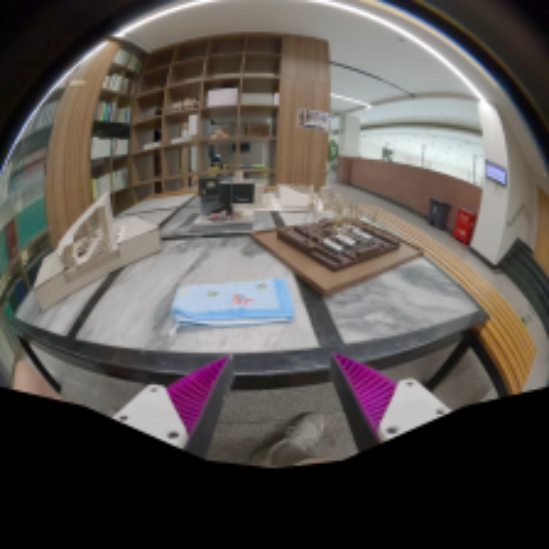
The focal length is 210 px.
### Guess how far the shoe is from the lens. A rough figure will do.
492 millimeters.

### Does the point at (373, 192) appear closer to the camera than the point at (219, 99) in this picture? (Y/N)
N.

### How far is the light blue towel from where the picture was taken? A rough figure will do.
441 millimeters.

### How much distance lies between the point at (361, 361) and the point at (415, 339), point to point? A rough figure will do.
150 millimeters.

### Check whether the camera can see a dark table frame bar. (Y/N)
Y.

